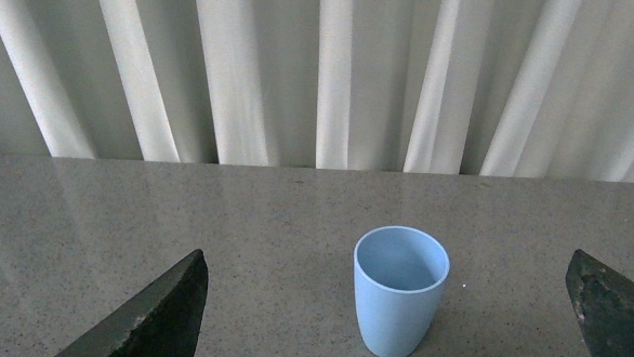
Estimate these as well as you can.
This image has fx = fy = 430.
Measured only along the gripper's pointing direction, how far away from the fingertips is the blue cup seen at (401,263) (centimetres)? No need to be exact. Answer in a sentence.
Measured along the approach axis, the fingertips are short of the blue cup seen at (401,263) by 23 cm.

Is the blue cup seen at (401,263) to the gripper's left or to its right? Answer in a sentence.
To grasp the blue cup seen at (401,263), the jaws have to slide right.

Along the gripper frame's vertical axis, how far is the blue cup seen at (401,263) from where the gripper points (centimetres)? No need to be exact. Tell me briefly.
It's 20 cm down.

